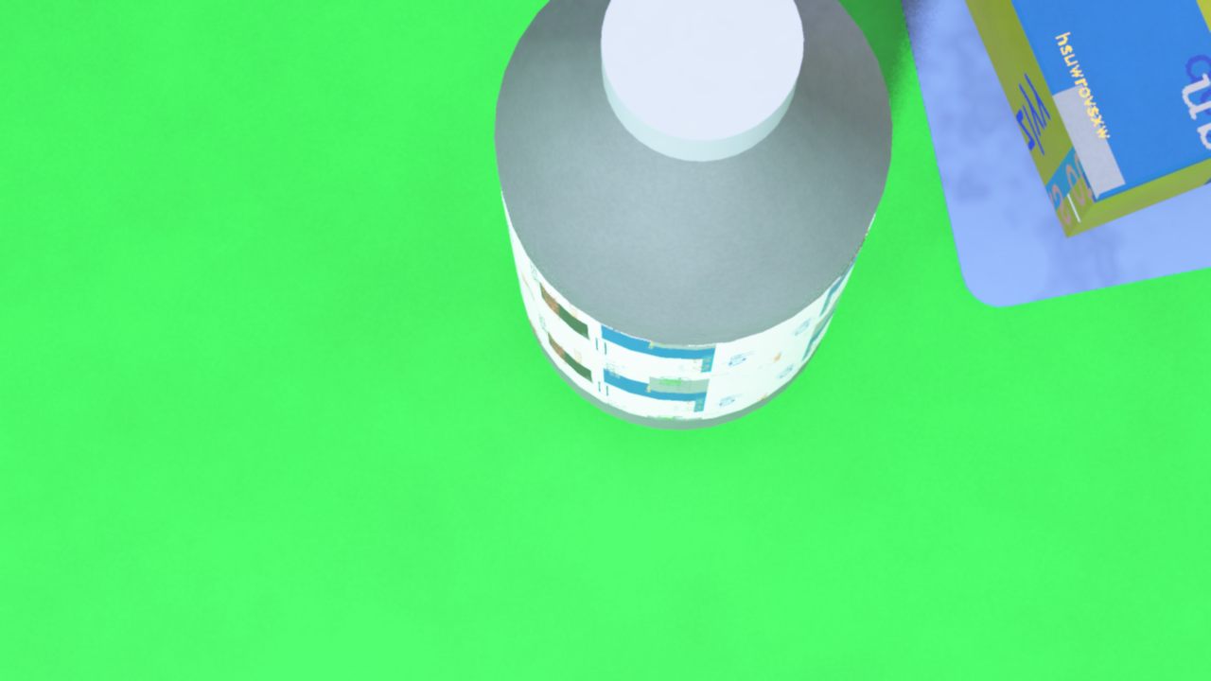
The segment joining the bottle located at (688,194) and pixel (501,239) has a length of 15.8 centimeters.
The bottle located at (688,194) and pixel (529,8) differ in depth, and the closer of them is the bottle located at (688,194).
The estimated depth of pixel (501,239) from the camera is 57.8 centimeters.
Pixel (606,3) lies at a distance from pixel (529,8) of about 15.1 centimeters.
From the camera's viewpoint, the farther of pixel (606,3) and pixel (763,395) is pixel (763,395).
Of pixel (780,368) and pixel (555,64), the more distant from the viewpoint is pixel (780,368).
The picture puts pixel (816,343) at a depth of 54.3 centimeters.
